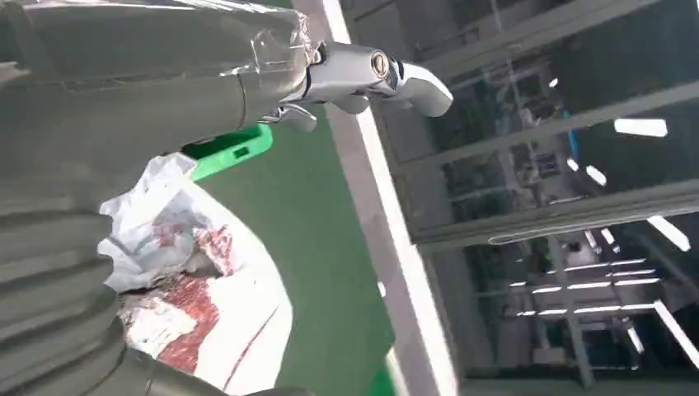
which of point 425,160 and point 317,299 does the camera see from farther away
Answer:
Point 425,160
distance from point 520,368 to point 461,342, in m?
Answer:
0.4 m
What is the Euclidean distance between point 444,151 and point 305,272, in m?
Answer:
2.1 m
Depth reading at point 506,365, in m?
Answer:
2.6 m
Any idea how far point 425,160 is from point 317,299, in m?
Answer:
2.1 m
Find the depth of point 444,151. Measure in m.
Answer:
2.5 m
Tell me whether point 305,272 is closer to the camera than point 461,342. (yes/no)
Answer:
Yes
